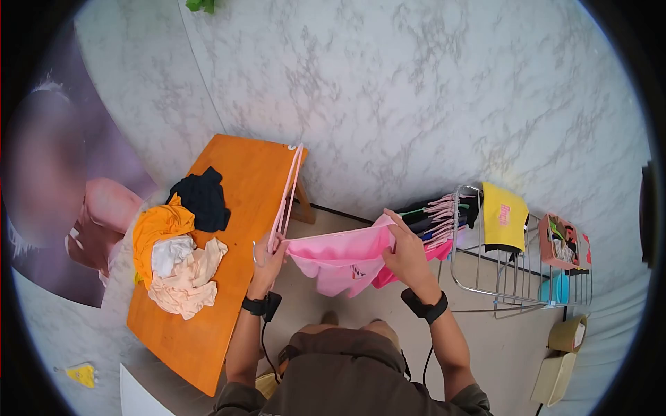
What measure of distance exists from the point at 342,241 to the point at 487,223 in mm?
653

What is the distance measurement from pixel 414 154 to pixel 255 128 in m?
0.82

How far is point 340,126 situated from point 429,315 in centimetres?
80.3

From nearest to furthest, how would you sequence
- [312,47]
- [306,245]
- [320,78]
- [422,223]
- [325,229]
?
1. [306,245]
2. [312,47]
3. [320,78]
4. [422,223]
5. [325,229]

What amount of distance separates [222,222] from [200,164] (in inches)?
15.05

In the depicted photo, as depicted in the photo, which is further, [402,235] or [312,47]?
[312,47]

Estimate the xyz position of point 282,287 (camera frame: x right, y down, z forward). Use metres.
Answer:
(-0.359, 0.525, 1.455)

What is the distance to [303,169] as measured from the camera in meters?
1.27

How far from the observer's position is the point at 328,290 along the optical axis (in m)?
0.79

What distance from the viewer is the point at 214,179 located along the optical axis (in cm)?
87.9

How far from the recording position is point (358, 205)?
1420mm

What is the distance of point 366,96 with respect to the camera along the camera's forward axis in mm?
702

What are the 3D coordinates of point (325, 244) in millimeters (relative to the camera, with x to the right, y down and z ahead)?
(-18, 72, 514)

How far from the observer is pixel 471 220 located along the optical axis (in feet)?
3.35

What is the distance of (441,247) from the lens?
969 millimetres

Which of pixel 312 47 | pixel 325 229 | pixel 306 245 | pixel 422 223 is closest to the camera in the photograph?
pixel 306 245

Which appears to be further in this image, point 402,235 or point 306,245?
point 306,245

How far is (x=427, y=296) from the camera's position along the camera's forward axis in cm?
31.7

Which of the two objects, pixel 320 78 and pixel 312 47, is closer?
pixel 312 47

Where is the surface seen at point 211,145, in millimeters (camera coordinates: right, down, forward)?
(-645, -368, 957)

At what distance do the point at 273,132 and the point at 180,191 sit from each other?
1.833 feet

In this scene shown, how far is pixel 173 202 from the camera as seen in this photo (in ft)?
2.52

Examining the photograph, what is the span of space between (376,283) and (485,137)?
40.07 inches
